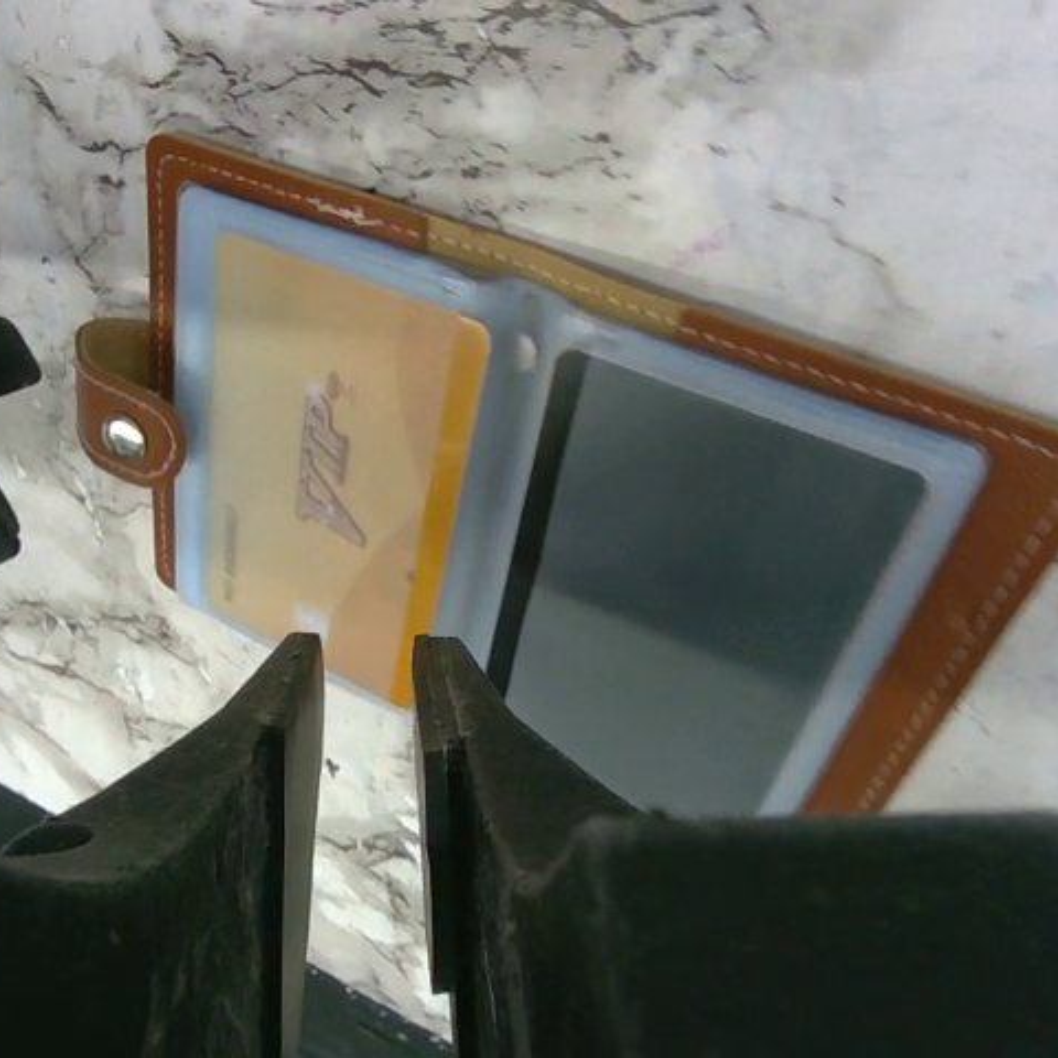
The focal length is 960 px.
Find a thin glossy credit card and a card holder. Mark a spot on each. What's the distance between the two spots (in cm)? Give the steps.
Thin glossy credit card: pixel (347, 362), depth ~ 16.4 cm
Card holder: pixel (468, 441), depth ~ 15.9 cm
Difference in the image plane ~ 2.5 cm
Depth difference = 16.4 - 15.9 = 0.5 cm
Straight-line distance = sqrt(difference in the image plane**2 + depth difference**2) = sqrt(2.5**2 + 0.5**2) = 2.5 cm
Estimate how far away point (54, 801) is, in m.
0.340
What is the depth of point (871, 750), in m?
0.150
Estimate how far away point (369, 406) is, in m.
0.166
